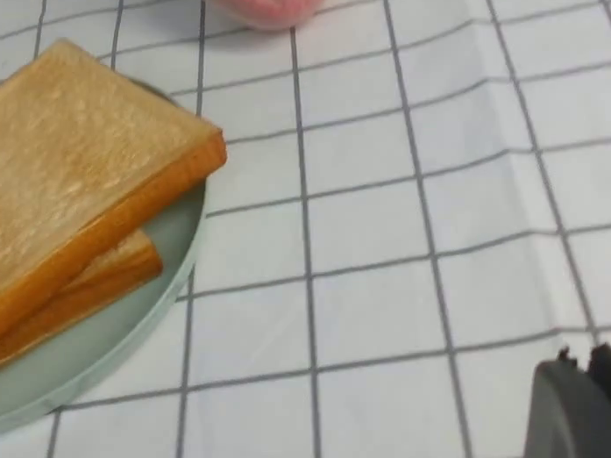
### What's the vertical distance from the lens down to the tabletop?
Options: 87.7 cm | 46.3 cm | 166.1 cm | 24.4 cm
24.4 cm

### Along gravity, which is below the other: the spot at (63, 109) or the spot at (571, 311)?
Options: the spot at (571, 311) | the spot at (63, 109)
the spot at (571, 311)

